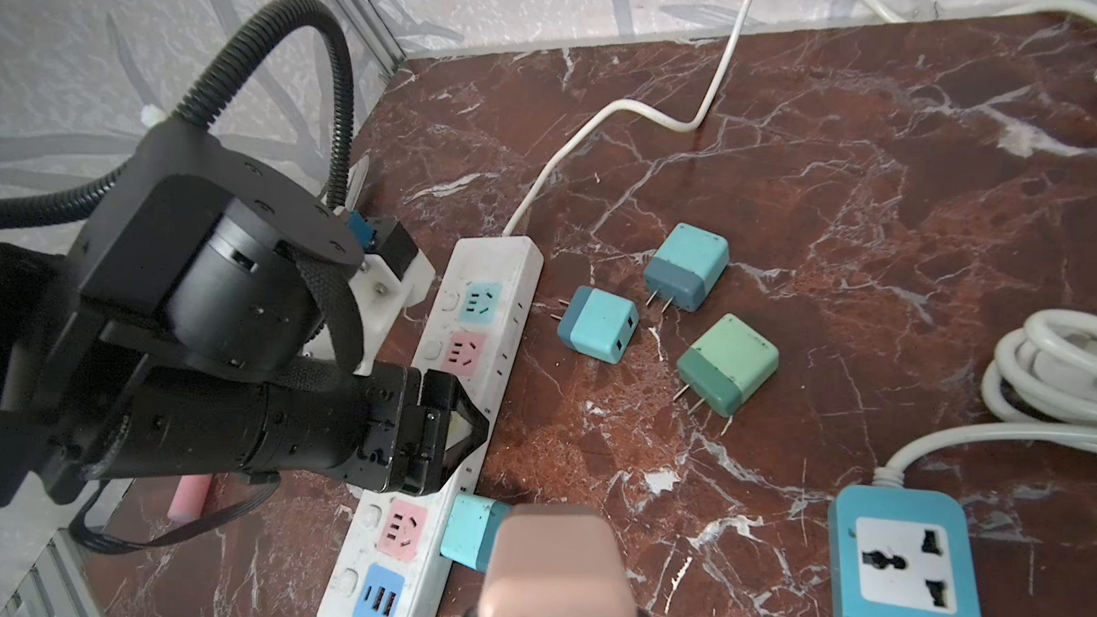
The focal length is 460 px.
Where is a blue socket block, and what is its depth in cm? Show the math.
Position in the image: (685, 268)
Opposite edges: (659, 247), (714, 283)
Size in pixels = √((714 − 659)² + (283 − 247)²) = 66 px
True size ≈ 4.5 cm
Depth = focal length × true size ÷ size in pixels = 460 × 4.5 ÷ 66 = 31.4 cm
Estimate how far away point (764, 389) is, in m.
0.285
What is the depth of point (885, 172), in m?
0.307
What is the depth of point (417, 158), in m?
0.541
